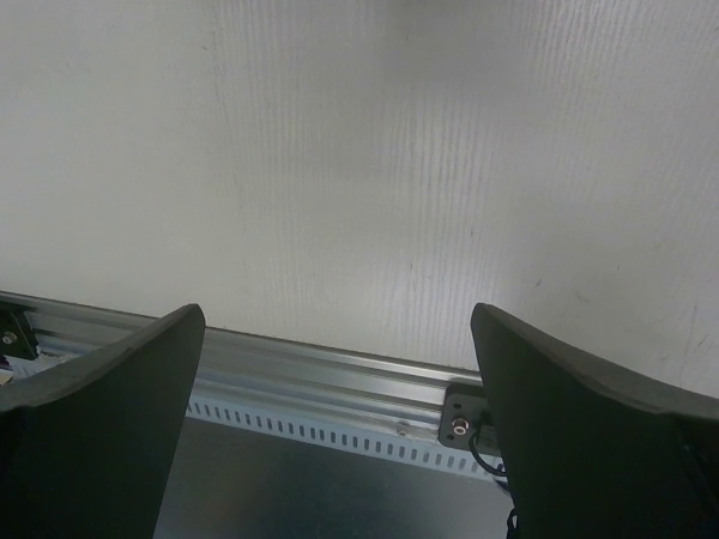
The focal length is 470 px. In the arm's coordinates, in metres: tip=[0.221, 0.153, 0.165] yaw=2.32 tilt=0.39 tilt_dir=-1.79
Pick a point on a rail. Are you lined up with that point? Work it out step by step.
Rail: at (336, 377)
Where the gripper would land: (395, 151)
Offset right in the image ≈ -0.039 m
Offset up in the image ≈ -0.202 m
Image right, in the arm's axes = (cos(yaw), sin(yaw)) = (cos(2.32), sin(2.32)) = (-0.681, 0.732)
Image up, in the arm's axes = (-sin(yaw), cos(yaw)) = (-0.732, -0.681)
Move = offset right × image right + offset up × image up = -0.039 × (-0.681, 0.732) + (-0.202) × (-0.732, -0.681) = (0.174, 0.109) m
Goal = tip + move = (0.221, 0.153) + (0.174, 0.109) = (0.395, 0.262) m
Distance to move = √(0.174² + 0.109²) = 0.205 m
Lined up (within 0.02 m)? 0.205 ≥ 0.02, so no
